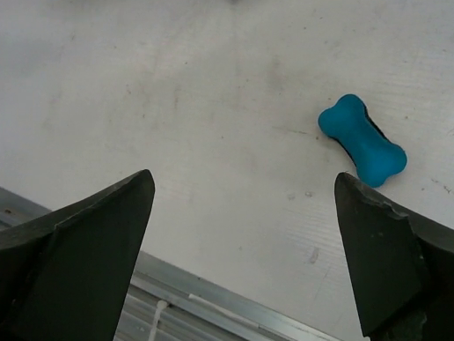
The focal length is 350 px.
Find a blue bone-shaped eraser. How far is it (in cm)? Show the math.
Location: (379, 159)
Endpoints: (334, 104), (390, 176)
Span in the image = √((390 − 334)² + (176 − 104)²) = 91 px
Actual span ≈ 6.9 cm
Distance = focal length × actual span / span in the image = 350 × 6.9 / 91 = 26.5 cm
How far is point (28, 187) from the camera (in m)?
0.419
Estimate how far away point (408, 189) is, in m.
0.268
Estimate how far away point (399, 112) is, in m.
0.275
